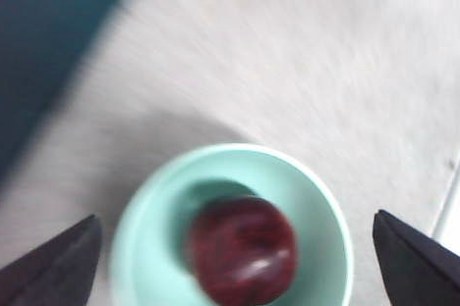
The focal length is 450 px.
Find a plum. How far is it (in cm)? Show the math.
Location: (244, 251)
Endpoints: (191, 261), (294, 244)
Size in pixels = √((294 - 191)² + (261 - 244)²) = 104 px
Actual size ≈ 5.6 cm
Depth = focal length · actual size / size in pixels = 450 · 5.6 / 104 = 24.2 cm
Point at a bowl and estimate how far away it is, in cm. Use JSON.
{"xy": [142, 248], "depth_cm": 24.3}
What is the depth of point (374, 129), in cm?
31.7
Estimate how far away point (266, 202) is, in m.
0.246
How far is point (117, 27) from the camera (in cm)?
28.8
